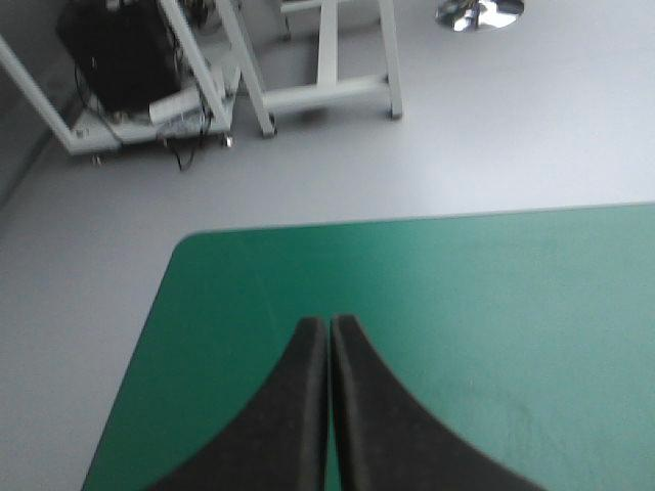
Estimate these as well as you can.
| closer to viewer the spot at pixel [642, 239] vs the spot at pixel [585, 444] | The spot at pixel [585, 444]. |
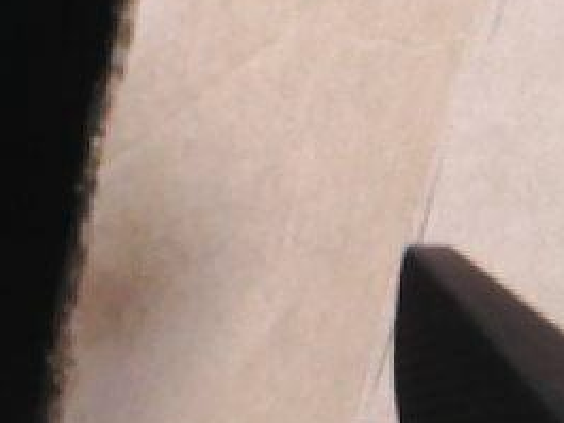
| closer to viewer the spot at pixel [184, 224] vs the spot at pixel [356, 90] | The spot at pixel [184, 224]. |
